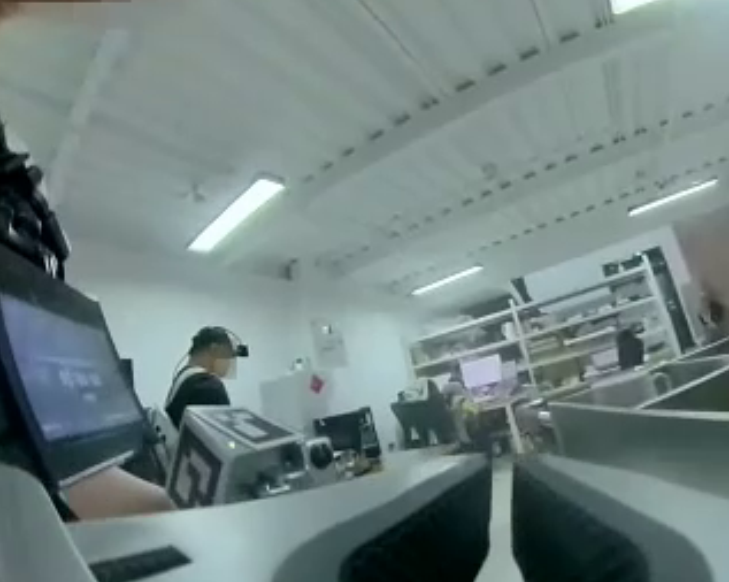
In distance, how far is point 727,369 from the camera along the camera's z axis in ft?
0.717

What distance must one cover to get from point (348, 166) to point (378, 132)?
345mm

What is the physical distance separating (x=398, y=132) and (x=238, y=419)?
2.326m

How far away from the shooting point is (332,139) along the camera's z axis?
7.851 feet

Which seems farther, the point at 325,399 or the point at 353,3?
the point at 325,399

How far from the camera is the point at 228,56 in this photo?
168.0cm

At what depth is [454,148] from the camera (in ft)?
8.045

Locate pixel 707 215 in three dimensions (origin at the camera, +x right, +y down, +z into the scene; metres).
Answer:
(3.693, -0.871, 2.518)

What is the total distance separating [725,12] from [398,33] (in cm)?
185.1

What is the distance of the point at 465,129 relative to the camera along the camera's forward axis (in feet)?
7.357

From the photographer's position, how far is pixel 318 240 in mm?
3831

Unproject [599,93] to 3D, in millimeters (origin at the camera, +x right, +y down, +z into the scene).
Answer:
(1474, -1387, 1765)

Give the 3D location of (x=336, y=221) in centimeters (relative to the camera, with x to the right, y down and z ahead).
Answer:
(-27.9, -66.0, 348.5)

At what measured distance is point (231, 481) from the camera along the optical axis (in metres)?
0.195

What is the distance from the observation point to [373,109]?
6.999ft

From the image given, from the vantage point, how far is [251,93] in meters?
1.949

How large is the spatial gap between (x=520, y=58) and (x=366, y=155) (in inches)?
48.14

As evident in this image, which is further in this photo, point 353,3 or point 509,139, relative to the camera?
point 509,139

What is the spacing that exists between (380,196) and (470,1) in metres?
1.866

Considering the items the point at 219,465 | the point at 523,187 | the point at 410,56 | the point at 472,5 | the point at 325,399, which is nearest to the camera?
the point at 219,465

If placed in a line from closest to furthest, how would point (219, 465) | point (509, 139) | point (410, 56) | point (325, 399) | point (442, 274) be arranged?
point (219, 465), point (410, 56), point (509, 139), point (325, 399), point (442, 274)

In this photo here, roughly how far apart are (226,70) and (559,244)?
3.437m
